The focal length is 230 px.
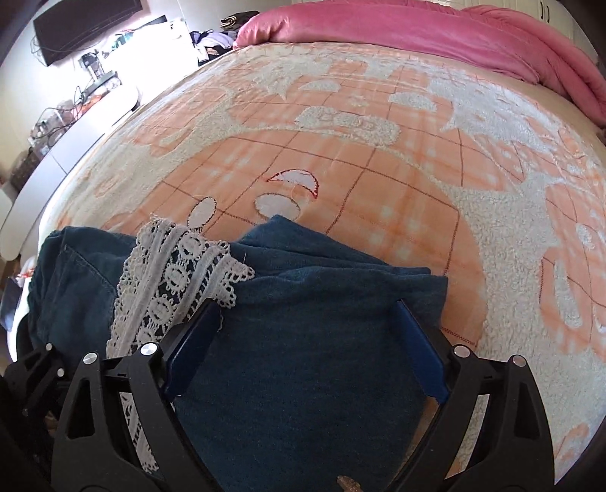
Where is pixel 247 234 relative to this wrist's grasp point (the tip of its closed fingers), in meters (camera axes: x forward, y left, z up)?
(0.001, 0.032, 0.041)

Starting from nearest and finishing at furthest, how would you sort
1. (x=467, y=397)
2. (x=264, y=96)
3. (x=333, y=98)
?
(x=467, y=397)
(x=333, y=98)
(x=264, y=96)

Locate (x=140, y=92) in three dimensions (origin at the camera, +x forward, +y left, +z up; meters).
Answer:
(0.915, 0.964, 0.887)

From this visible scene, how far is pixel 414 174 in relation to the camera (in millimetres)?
155

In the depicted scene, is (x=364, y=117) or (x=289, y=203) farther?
(x=364, y=117)

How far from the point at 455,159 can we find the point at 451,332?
0.461 ft

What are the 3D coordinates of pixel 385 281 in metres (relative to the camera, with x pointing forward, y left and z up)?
(0.102, -0.038, -0.018)

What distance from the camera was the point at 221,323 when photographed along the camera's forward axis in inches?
4.06

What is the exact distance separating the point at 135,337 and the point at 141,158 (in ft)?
0.893

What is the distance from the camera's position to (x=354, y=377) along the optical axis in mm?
87

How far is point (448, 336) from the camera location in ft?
0.307

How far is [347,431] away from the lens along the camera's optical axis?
0.247 feet

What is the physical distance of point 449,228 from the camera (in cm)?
12.7

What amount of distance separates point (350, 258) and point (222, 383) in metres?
0.089

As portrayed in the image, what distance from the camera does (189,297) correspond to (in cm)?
10.3

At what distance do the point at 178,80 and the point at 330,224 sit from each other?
31.01 inches

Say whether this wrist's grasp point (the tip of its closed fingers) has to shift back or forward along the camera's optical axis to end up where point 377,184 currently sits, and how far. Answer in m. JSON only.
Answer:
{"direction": "forward", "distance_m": 0.027}

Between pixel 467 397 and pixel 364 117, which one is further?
pixel 364 117

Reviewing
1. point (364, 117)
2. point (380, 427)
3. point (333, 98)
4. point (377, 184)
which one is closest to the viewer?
point (380, 427)

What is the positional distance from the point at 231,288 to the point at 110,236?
5.99 inches

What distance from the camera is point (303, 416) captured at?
0.080 meters

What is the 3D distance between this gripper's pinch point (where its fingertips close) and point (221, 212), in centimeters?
9.4

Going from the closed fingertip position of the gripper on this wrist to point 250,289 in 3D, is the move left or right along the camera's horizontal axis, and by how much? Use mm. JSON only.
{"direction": "left", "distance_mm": 25}

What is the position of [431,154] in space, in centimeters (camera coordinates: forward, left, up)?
(16.3, -10.7, 7.3)

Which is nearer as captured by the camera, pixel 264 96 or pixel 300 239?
pixel 300 239

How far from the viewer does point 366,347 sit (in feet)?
0.304
